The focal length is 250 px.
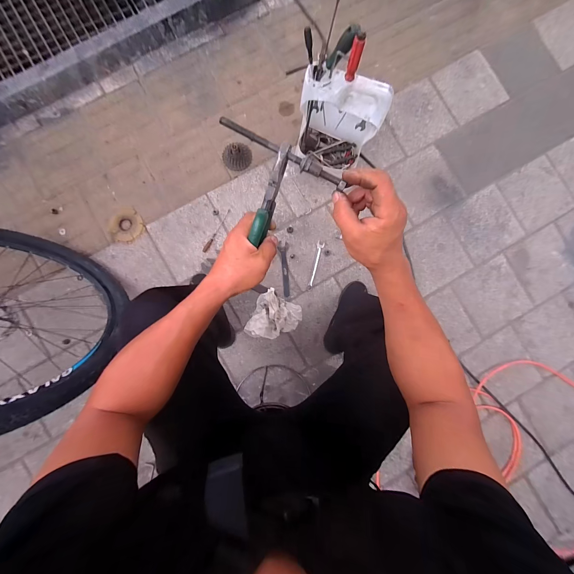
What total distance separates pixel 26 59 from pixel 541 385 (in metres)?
2.31

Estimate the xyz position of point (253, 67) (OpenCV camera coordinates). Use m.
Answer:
(-0.126, -0.836, 0.958)

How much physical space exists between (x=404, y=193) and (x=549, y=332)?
76.1cm

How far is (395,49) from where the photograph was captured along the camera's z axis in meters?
0.99

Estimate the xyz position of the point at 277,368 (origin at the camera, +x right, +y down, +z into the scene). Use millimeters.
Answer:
(-36, 296, 918)

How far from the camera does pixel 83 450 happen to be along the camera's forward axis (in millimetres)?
295

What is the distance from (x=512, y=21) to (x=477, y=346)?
129.1 centimetres

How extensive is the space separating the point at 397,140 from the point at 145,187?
3.209 feet

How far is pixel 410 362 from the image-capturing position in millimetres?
370

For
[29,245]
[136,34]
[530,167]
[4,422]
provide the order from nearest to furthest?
[4,422]
[29,245]
[136,34]
[530,167]

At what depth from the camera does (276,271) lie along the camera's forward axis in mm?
933

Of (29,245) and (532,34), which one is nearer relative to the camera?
(29,245)

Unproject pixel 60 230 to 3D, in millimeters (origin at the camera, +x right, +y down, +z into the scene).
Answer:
(-798, -199, 883)

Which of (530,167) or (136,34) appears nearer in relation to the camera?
(136,34)

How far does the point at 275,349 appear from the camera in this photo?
923 millimetres

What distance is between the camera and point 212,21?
939 millimetres

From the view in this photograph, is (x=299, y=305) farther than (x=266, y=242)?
Yes

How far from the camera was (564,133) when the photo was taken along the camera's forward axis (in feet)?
3.35

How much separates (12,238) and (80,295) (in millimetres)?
234

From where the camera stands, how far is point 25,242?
0.78 metres

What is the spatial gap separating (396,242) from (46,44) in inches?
60.36

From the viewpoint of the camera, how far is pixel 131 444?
330 millimetres

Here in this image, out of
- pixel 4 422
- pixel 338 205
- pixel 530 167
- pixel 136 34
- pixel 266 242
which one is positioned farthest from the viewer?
pixel 530 167
